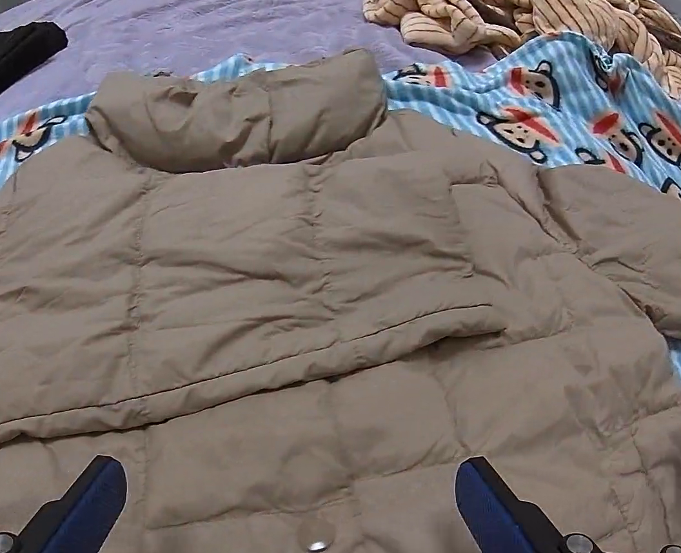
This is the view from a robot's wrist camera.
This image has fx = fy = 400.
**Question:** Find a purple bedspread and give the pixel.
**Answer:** (220, 8)

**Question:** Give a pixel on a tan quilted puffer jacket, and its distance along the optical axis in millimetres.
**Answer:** (259, 265), 200 millimetres

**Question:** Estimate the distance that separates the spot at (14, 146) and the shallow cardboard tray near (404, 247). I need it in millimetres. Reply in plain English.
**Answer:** I can't tell, because I don't see any shallow cardboard tray.

